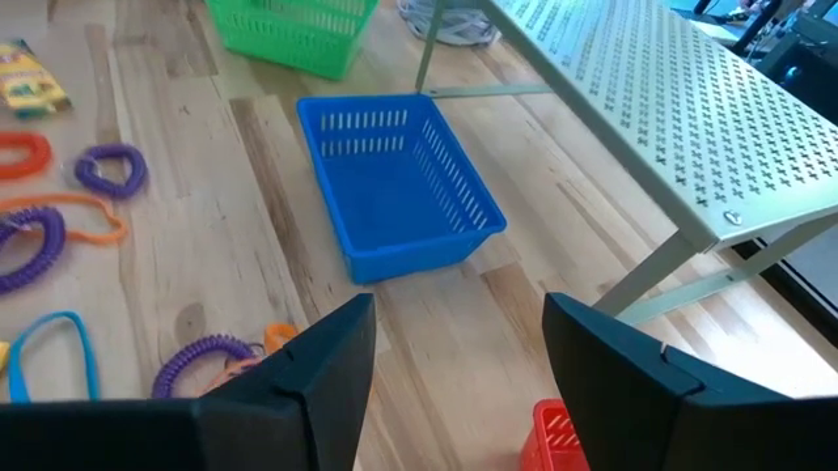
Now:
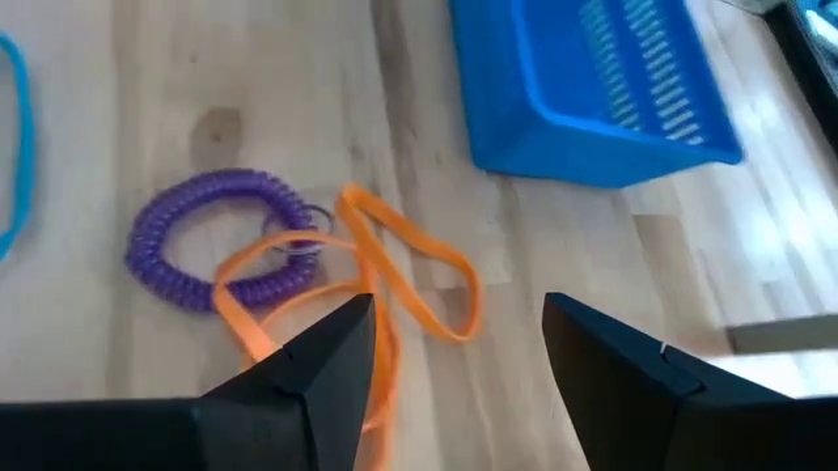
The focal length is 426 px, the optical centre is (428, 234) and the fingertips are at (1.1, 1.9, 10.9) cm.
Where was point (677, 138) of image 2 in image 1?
[476, 221]
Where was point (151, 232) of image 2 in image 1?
[162, 388]
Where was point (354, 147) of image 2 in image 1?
[272, 298]
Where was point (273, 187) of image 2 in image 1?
[226, 341]
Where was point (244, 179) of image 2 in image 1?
[208, 342]
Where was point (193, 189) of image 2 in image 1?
[180, 357]
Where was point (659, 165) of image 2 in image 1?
[468, 245]
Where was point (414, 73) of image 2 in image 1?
[303, 241]
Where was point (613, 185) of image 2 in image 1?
[454, 261]
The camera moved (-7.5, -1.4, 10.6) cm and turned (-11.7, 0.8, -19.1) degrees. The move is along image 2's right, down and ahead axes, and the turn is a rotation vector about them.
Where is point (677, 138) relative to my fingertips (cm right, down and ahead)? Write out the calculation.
In image 1: (476, 221)
Lens distortion: small
Without the rotation = (476, 221) rotated by (11.7, -0.8, 19.1) degrees = (487, 150)
Parallax in x = 487 - 677 = -190 px
Pixels from centre = 487 - 428 = 59 px
Depth = (focal length * move right - pixels from centre * move ahead) / parallax = (426 * (-7.5) - 59 * 10.6) / (-190) = (-3195 - 625.4) / (-190) = -3820.4 / (-190) = 20.1 cm
Right of the camera ≈ 11.9 cm
Down from the camera ≈ -4.6 cm
From the fingertips = (right, down, depth) - fingertips = (11.9, -4.6, 20.1) - (1.1, 1.9, 10.9) = (10.8, -6.5, 9.2) cm
Between the fingers? no
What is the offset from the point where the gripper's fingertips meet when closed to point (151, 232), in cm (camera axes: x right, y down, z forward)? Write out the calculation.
In image 1: (162, 388)
Lens distortion: small, but the point shifts too little to triangulate reliably
Estimated depth ≈ 12.2 cm
Right of the camera = (x - centre x) * depth / focal length = (151 - 428) * 12.2 / 426 = -7.9 cm
Down from the camera = (y - centre y) * depth / focal length = (232 - 234) * 12.2 / 426 = -0.1 cm
From the fingertips = (right, down, depth) - fingertips = (-7.9, -0.1, 12.2) - (1.1, 1.9, 10.9) = (-9.0, -2.0, 1.3) cm
Between the fingers? no
